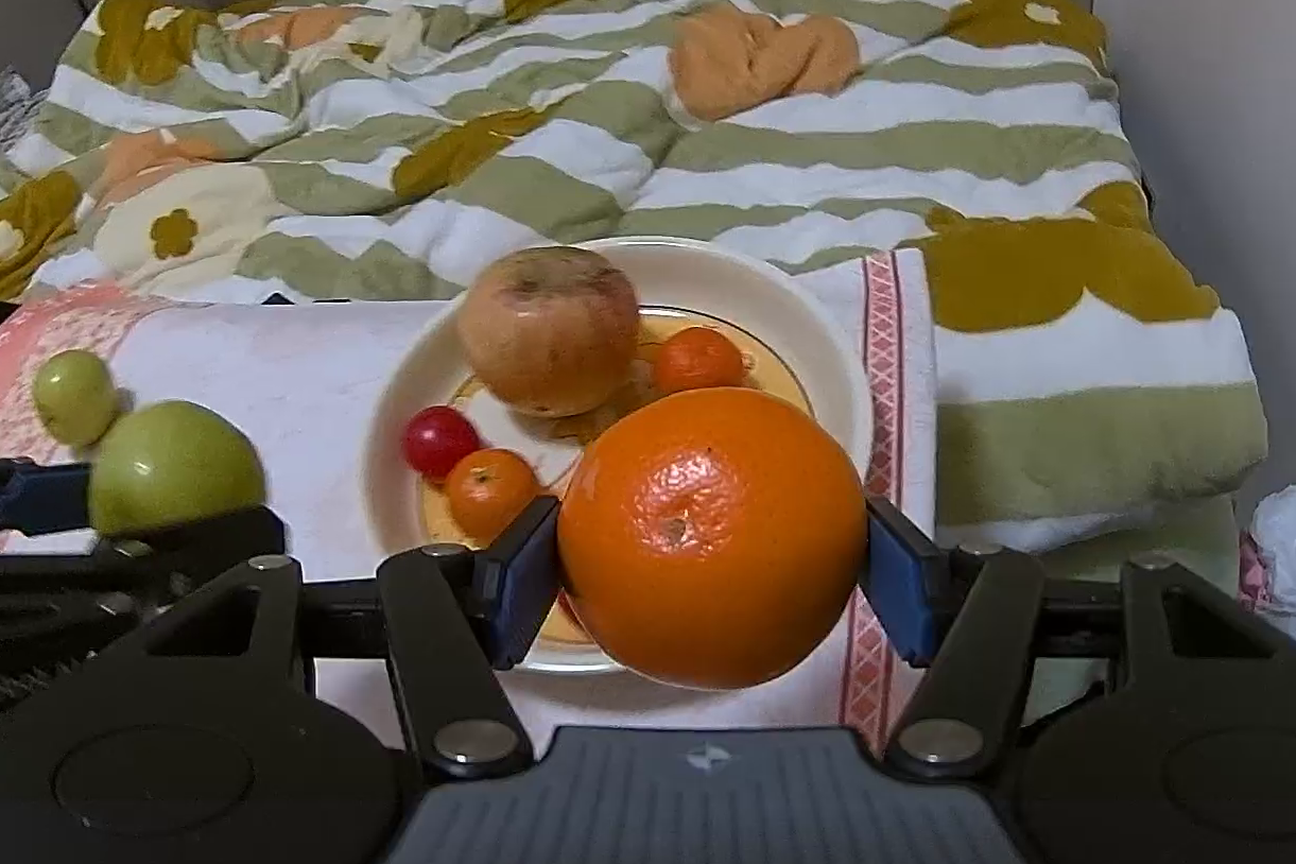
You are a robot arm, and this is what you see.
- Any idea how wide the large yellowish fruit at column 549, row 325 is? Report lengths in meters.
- 0.072 m
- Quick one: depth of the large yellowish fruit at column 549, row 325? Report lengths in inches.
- 11.4 in
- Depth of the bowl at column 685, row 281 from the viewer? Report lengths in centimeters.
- 36.0 cm
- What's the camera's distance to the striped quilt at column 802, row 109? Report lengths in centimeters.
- 83.2 cm
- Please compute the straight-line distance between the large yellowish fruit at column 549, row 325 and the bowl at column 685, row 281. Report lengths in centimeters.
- 8.8 cm
